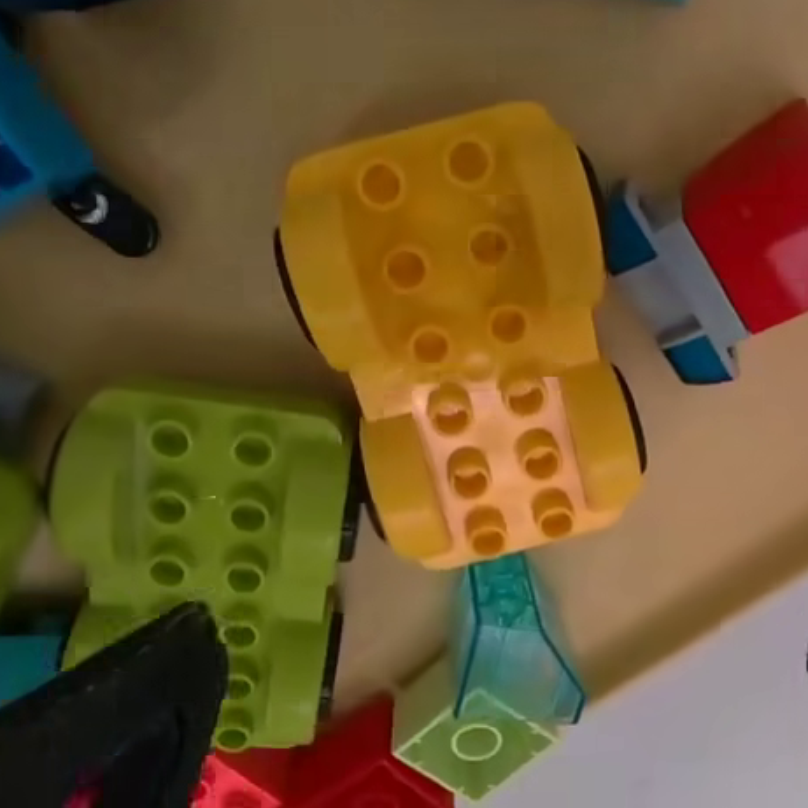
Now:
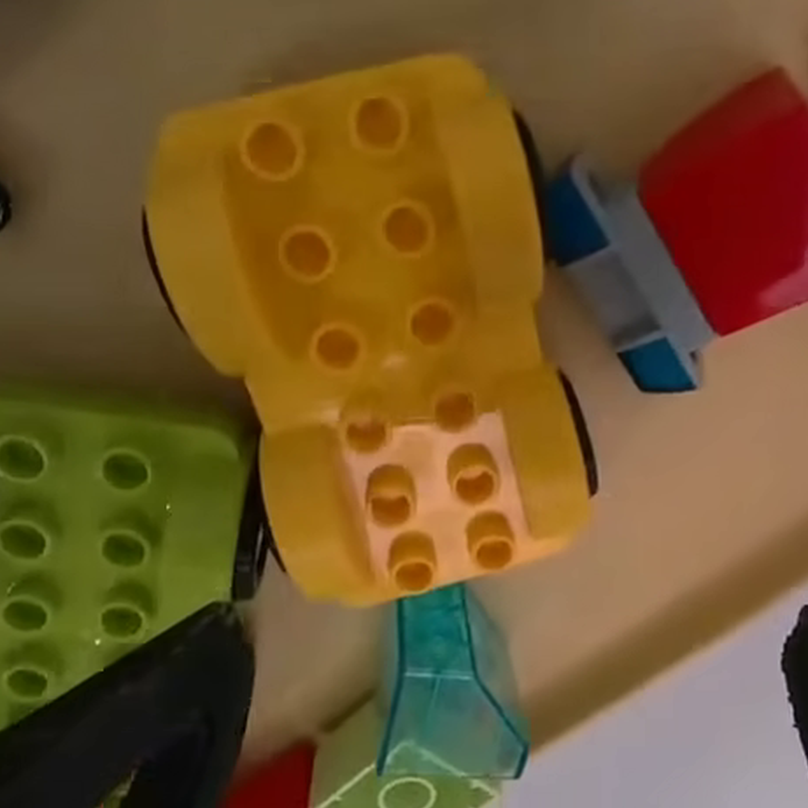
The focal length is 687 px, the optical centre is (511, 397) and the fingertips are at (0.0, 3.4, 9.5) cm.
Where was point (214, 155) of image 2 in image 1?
[335, 190]
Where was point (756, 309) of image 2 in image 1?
[783, 309]
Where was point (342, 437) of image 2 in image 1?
[430, 422]
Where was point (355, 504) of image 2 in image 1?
[439, 480]
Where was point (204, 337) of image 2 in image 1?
[322, 338]
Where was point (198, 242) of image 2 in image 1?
[324, 262]
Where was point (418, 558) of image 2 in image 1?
[491, 527]
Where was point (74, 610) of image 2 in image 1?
[206, 569]
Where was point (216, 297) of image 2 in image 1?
[337, 306]
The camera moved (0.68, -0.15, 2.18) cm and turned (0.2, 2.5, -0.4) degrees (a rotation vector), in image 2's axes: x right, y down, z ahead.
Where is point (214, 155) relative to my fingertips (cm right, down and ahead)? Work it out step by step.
Same point in image 1: (335, 190)
Lens distortion: small
With the camera's turn undone = (335, 190) rotated by (-0.2, -2.5, 0.4) degrees = (304, 189)
Disparity in x = 304 − 214 = 90 px
Pixels from centre = 304 − 511 = -207 px
Depth = (focal length × move right − pixels from centre × move ahead) / disparity = (687 × 0.68 − (-207) × 2.18) / 90 = (467.16 − (-451.26)) / 90 = 918.42 / 90 = 10.2 cm
Right of the camera = (x − centre x) × depth / focal length = (214 − 511) × 10.2 / 687 = -4.4 cm
Down from the camera = (y − centre y) × depth / focal length = (155 − 397) × 10.2 / 687 = -3.6 cm
From the fingertips = (right, down, depth) − fingertips = (-4.4, -3.6, 10.2) − (0.0, 3.4, 9.5) = (-4.4, -7.0, 0.7) cm
Between the fingers? no
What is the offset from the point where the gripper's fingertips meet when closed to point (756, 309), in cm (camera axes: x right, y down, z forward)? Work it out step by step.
Same point in image 1: (783, 309)
Lens distortion: small
With the camera's turn undone = (783, 309) rotated by (-0.2, -2.5, 0.4) degrees = (749, 315)
Disparity in x = 749 − 756 = -7 px, too small to triangulate
Estimated depth ≈ 12.5 cm
Right of the camera = (x − centre x) × depth / focal length = (756 − 511) × 12.5 / 687 = 4.5 cm
Down from the camera = (y − centre y) × depth / focal length = (309 − 397) × 12.5 / 687 = -1.6 cm
From the fingertips = (right, down, depth) − fingertips = (4.5, -1.6, 12.5) − (0.0, 3.4, 9.5) = (4.5, -5.0, 3.0) cm
Between the fingers? no
